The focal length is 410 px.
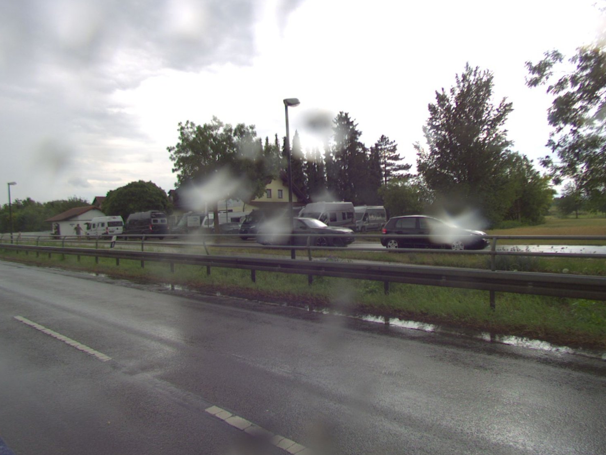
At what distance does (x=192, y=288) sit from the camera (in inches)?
415

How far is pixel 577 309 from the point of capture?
697 centimetres

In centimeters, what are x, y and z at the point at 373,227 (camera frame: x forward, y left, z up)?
(3905, -680, 3)

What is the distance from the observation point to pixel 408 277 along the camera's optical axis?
741 centimetres

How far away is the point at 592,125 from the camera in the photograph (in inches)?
717

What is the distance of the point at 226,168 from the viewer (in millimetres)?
34274

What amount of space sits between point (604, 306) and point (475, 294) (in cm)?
228

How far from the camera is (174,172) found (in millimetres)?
35481

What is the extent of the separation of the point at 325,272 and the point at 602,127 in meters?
19.3

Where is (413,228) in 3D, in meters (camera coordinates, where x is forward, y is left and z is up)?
(16.14, -4.37, -0.03)

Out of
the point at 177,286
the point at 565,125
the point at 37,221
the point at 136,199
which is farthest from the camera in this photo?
the point at 37,221

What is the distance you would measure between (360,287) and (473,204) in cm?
2786

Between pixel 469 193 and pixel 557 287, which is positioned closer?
pixel 557 287

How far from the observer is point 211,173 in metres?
32.6

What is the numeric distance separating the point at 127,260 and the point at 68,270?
159 inches

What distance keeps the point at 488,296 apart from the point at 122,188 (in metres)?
52.5

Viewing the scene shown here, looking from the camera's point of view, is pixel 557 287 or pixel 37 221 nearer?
pixel 557 287

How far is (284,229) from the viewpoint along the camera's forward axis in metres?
19.9

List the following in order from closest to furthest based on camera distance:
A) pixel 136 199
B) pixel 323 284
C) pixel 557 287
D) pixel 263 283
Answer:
1. pixel 557 287
2. pixel 323 284
3. pixel 263 283
4. pixel 136 199

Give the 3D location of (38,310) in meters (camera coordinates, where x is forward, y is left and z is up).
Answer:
(7.90, 5.09, -1.55)

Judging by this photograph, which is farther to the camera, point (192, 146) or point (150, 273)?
point (192, 146)

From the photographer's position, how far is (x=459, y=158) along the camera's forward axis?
30.7m

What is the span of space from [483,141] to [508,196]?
12.4 m
